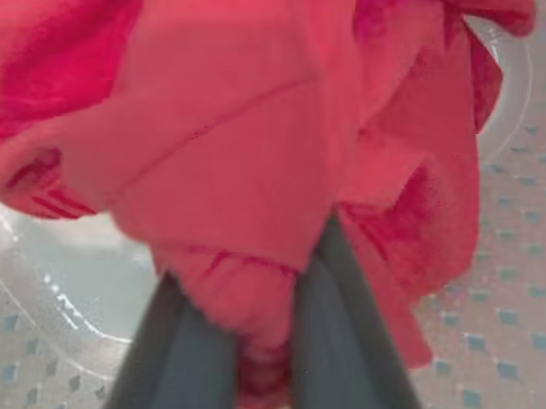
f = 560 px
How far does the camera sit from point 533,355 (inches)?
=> Approx. 7in
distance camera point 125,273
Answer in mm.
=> Approx. 245mm
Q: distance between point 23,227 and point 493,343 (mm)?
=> Approx. 183mm
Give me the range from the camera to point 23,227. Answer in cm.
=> Approx. 23cm
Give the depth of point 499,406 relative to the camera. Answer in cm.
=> Approx. 16cm
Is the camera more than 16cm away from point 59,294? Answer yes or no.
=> Yes
